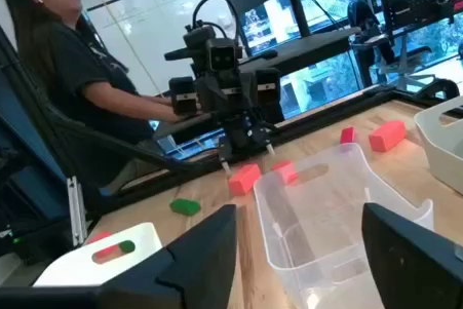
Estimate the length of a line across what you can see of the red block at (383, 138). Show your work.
Physical size ≈ 7.0 cm
Endpoints: (371, 147), (404, 125)
Size in the image = √((404 - 371)² + (147 - 125)²) = 40 px
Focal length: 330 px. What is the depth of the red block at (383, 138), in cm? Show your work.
Distance from the camera = focal length · physical size / size in the image = 330 · 7.0 / 40 = 57.8 cm
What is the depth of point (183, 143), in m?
1.111
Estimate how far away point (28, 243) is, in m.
0.763
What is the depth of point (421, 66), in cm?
336.4
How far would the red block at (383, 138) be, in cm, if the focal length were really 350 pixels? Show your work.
Distance from the camera = focal length · physical size / size in the image = 350 · 7.0 / 40 = 61.2 cm
